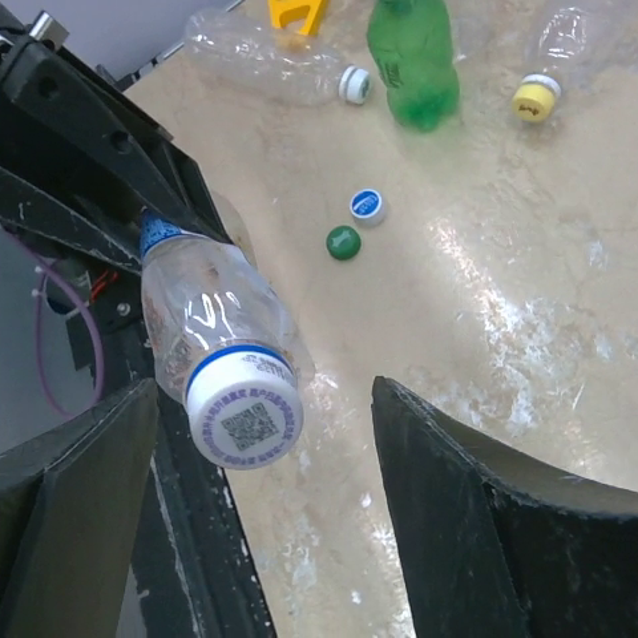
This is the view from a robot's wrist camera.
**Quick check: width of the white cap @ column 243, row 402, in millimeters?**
28 mm

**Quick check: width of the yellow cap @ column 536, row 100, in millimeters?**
30 mm

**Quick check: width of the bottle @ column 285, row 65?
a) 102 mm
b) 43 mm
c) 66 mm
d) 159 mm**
c

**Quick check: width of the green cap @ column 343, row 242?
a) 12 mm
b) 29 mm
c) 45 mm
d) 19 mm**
b

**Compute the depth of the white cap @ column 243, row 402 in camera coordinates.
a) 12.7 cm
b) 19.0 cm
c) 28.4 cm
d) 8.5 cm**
a

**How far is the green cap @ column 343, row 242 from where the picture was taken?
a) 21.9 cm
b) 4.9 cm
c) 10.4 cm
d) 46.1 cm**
d

